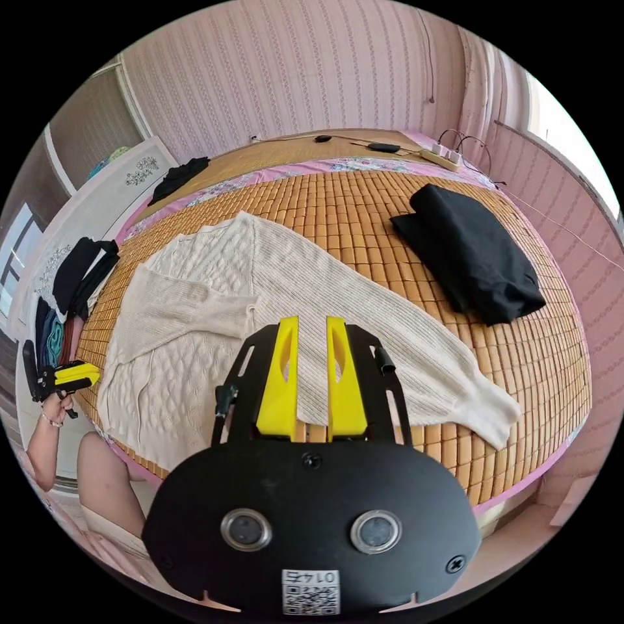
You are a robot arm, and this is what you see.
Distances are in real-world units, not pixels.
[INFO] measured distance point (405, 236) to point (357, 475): 0.34 m
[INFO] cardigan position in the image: (215, 305)
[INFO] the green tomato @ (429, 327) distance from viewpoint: No green tomato visible
